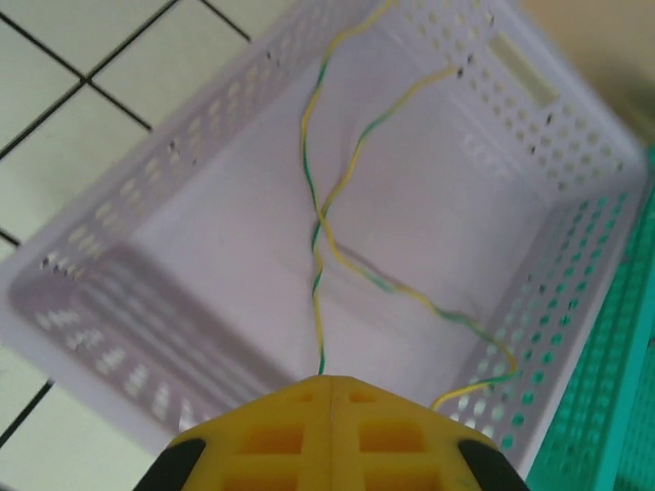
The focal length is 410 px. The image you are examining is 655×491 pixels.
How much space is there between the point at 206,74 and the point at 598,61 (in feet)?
1.262

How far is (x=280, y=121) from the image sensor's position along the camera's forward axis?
0.285 m

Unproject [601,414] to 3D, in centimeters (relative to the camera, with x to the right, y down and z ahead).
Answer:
(15.2, 9.2, 22.1)

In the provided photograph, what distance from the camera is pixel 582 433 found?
228 mm

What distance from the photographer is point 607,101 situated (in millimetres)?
428

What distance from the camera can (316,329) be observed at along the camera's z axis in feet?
0.884

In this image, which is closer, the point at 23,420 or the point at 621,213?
the point at 23,420

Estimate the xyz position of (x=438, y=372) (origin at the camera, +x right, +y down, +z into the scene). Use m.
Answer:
(0.083, 0.092, 0.296)

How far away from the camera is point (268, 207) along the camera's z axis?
27.2 centimetres

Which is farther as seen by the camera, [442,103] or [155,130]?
[442,103]

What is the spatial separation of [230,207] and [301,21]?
0.117 m

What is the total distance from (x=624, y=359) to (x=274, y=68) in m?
0.262

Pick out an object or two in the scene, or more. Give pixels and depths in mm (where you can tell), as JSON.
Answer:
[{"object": "lilac basket", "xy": [155, 184], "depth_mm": 208}, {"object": "green-and-yellow wire", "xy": [318, 318]}]

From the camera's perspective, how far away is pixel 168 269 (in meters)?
0.243

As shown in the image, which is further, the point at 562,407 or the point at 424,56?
the point at 424,56

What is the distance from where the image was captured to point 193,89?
0.885 ft

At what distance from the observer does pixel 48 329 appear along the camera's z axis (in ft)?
0.508

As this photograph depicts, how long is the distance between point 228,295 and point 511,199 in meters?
0.252
